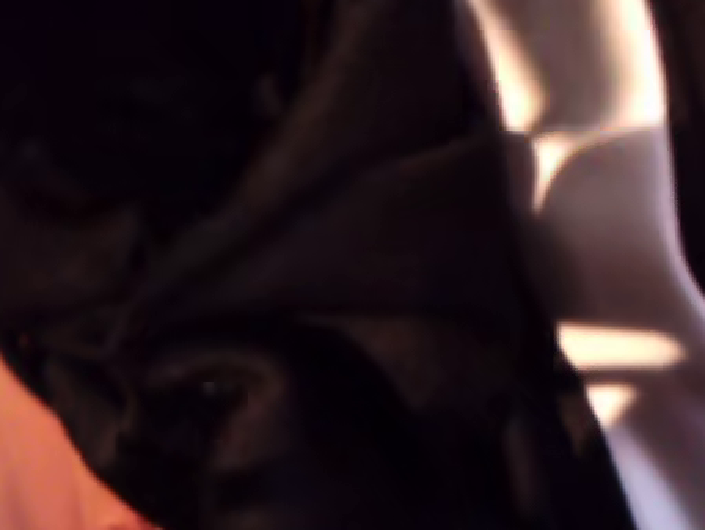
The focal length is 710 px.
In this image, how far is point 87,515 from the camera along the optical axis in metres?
0.272

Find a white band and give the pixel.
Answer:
[630, 338]

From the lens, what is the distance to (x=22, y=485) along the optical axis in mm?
301

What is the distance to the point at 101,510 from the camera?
0.264 m

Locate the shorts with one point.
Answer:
(366, 290)

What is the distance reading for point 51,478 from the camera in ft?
0.927
